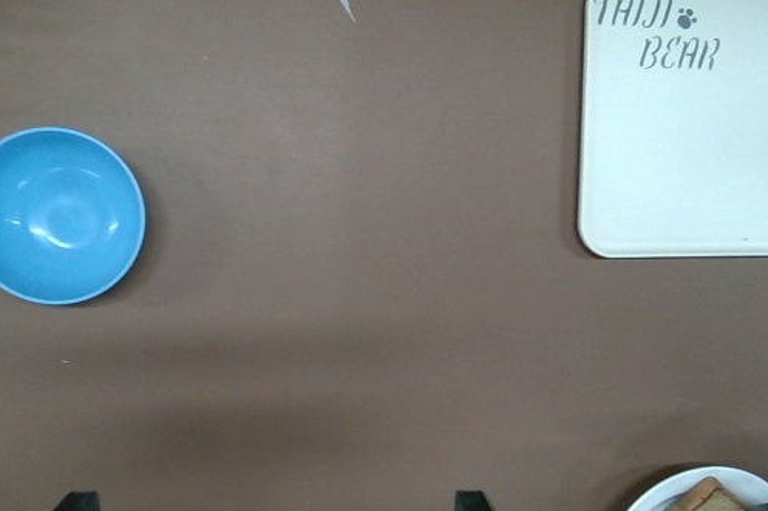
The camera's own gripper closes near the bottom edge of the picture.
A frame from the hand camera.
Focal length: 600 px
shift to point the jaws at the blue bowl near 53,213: left 8 inches, up 3 inches
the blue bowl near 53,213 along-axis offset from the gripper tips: 13 inches
